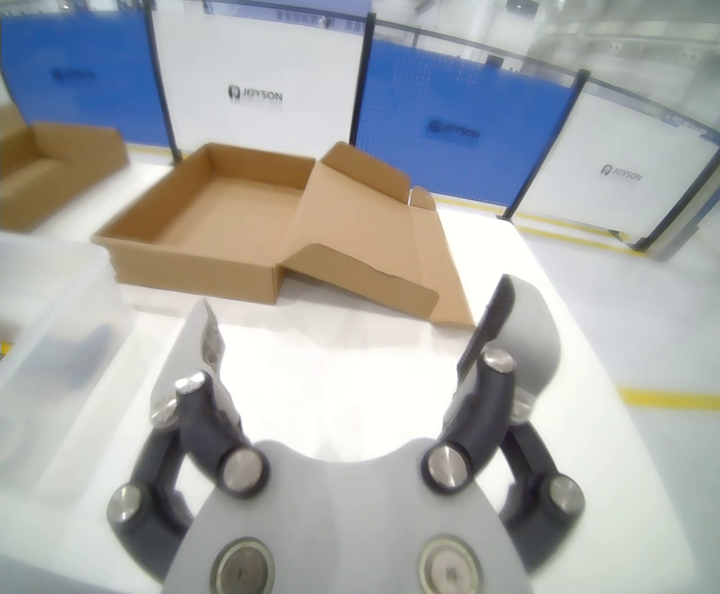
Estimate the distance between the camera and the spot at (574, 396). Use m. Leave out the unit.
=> 0.31
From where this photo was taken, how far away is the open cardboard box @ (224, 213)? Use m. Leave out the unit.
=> 0.46
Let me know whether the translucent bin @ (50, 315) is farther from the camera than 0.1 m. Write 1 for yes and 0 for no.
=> 1
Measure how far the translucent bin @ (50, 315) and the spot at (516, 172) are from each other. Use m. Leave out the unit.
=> 2.81
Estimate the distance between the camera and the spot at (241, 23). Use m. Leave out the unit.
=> 1.69
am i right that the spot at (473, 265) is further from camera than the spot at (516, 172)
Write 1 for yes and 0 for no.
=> 0
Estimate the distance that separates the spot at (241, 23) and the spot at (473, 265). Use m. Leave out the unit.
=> 2.32
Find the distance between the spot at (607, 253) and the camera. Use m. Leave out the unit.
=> 2.37
